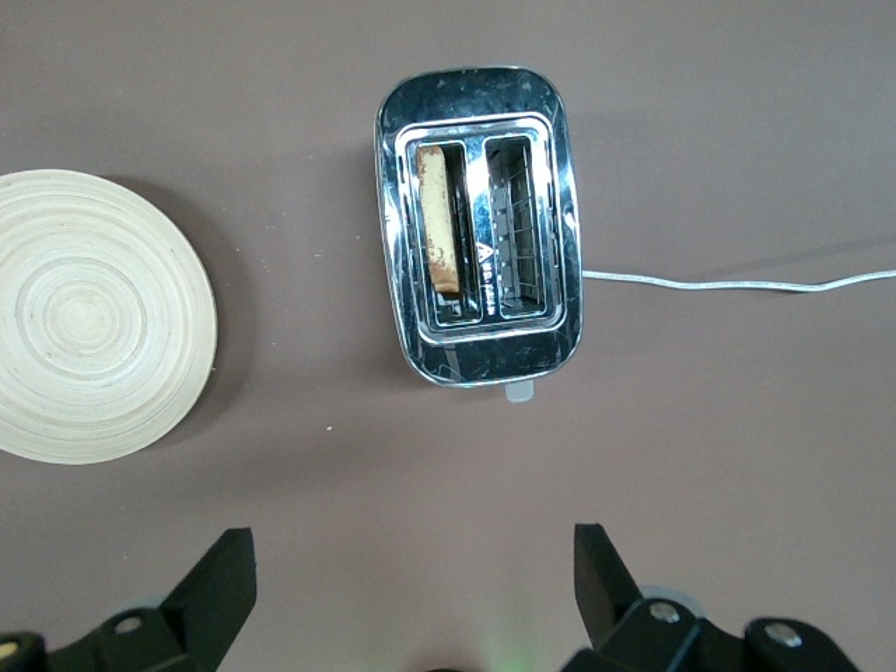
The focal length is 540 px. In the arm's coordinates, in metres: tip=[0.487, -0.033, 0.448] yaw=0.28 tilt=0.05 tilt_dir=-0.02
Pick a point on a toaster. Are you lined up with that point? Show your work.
Toaster: pixel (479, 223)
Going straight down, the gripper lands at: (419, 368)
Offset right in the picture ~ 0.049 m
Offset up in the picture ~ 0.114 m
Picture right, in the arm's axes = (cos(yaw), sin(yaw)) = (cos(0.28), sin(0.28)) = (0.961, 0.276)
Picture up, in the arm's axes = (-sin(yaw), cos(yaw)) = (-0.276, 0.961)
Move = offset right * picture right + offset up * picture up = 0.049 * (0.961, 0.276) + 0.114 * (-0.276, 0.961) = (0.016, 0.123) m
Target = tip + move = (0.487, -0.033) + (0.016, 0.123) = (0.503, 0.090) m
Distance to move = sqrt(0.016**2 + 0.123**2) = 0.124 m
Lined up (within 0.02 m)? 0.124 >= 0.02, so no
